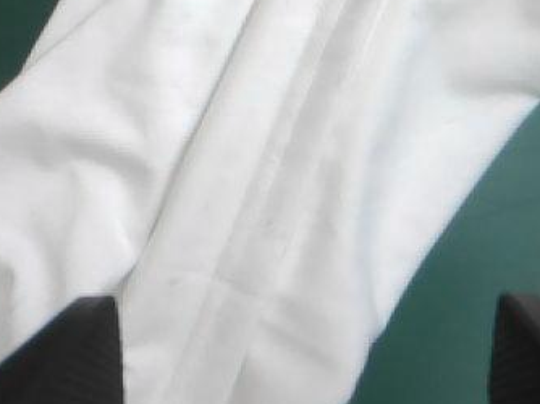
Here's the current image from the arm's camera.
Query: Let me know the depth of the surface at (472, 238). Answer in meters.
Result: 0.291 meters.
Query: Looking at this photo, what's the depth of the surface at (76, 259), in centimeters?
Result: 29.5 centimeters.
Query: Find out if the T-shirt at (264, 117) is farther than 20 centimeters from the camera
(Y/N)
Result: Y.
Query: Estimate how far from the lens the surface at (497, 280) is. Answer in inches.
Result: 11.4 inches.
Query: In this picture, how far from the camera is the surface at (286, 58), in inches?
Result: 11.5 inches.
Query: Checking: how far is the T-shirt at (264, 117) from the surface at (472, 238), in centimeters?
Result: 8.8 centimeters.
